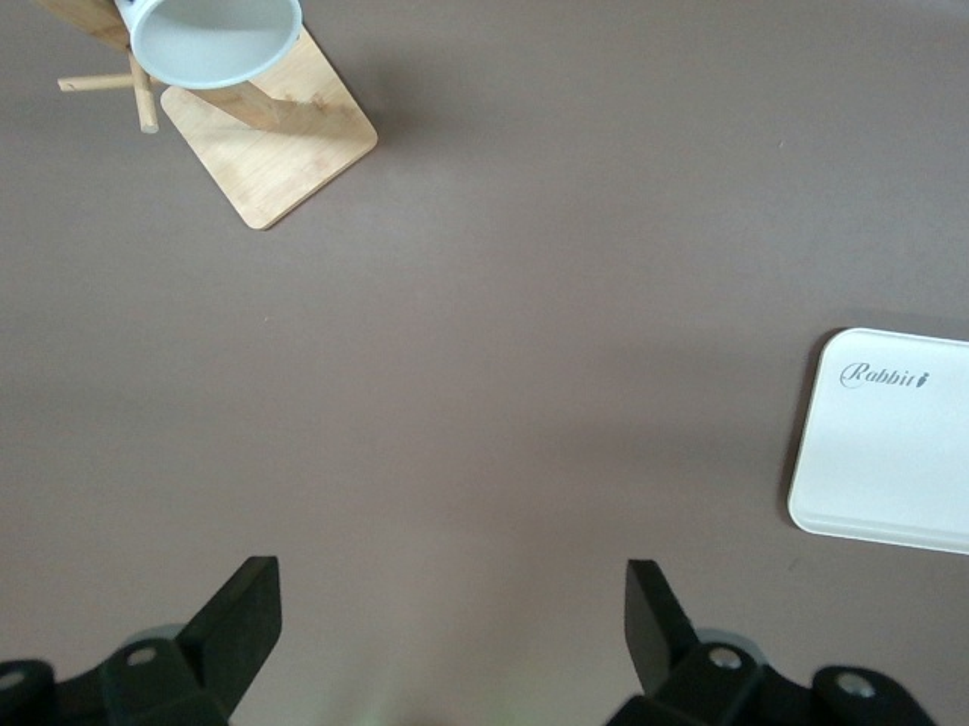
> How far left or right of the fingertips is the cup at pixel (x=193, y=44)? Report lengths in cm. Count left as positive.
+15.4
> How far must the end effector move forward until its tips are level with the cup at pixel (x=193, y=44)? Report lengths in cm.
17.7
